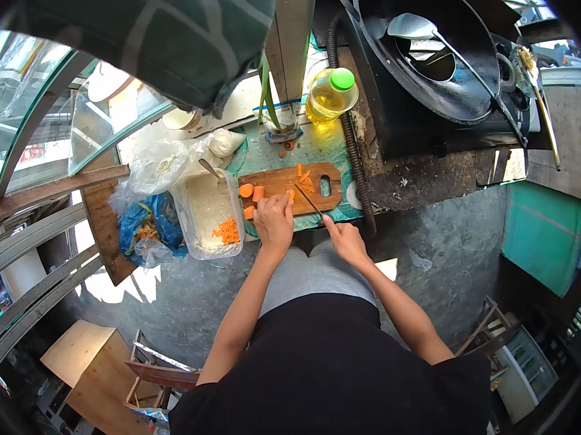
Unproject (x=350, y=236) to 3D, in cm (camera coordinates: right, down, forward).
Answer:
(12.6, 3.9, 45.2)

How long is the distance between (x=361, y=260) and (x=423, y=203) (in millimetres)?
266

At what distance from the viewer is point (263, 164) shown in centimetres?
50.6

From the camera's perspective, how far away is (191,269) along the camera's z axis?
1.443 m

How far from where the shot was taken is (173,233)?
492 millimetres

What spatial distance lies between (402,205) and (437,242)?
46.19 inches

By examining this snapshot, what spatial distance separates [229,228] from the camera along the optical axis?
1.740 ft

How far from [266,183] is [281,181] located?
33 millimetres

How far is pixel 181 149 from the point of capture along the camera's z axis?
37.3 centimetres

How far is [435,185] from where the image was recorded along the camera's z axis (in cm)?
50.4

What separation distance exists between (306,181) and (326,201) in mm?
66

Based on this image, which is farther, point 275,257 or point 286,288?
point 286,288

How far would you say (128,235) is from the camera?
0.469m

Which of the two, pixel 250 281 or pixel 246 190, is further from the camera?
pixel 246 190

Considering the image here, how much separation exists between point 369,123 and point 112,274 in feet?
2.432

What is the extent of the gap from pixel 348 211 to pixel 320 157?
0.147 meters

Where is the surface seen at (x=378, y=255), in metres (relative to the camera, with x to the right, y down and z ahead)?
(0.587, 0.253, 1.402)

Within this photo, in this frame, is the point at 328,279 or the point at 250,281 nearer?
the point at 250,281

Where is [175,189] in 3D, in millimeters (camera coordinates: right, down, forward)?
(-250, -62, 441)

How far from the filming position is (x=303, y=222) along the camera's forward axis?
0.546 m

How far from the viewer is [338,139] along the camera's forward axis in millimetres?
491
